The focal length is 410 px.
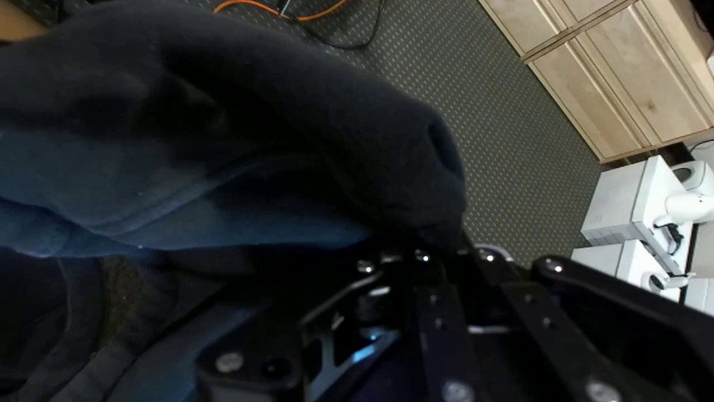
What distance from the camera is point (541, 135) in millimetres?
1802

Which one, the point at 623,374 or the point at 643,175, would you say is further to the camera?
the point at 643,175

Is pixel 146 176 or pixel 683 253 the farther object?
pixel 683 253

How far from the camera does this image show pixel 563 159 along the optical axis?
185.1cm

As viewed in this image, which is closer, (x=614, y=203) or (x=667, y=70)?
(x=667, y=70)

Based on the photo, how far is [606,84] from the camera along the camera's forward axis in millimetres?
1753

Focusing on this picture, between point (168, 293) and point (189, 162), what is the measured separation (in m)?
0.071

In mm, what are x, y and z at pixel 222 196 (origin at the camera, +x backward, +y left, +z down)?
(-145, 48, -2)

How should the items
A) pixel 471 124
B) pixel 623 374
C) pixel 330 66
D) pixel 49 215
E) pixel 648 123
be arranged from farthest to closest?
pixel 648 123 → pixel 471 124 → pixel 49 215 → pixel 330 66 → pixel 623 374

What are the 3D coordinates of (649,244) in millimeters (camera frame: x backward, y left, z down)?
(-1677, -1188, 175)

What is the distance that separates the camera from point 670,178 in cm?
184.3

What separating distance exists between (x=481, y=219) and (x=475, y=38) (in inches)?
29.62

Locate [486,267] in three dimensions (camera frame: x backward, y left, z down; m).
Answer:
(-0.125, -0.039, 0.020)

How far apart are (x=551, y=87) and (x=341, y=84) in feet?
6.638

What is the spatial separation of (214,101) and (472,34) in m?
1.736

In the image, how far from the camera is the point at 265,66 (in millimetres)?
132

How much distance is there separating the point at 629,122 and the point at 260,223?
2.127 metres

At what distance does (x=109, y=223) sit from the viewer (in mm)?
145

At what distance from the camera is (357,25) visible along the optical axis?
1356 millimetres

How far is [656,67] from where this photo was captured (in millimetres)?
1613

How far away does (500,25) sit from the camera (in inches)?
70.13

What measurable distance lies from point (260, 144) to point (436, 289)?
0.262 ft

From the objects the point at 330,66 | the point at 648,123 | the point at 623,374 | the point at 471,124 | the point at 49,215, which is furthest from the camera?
the point at 648,123
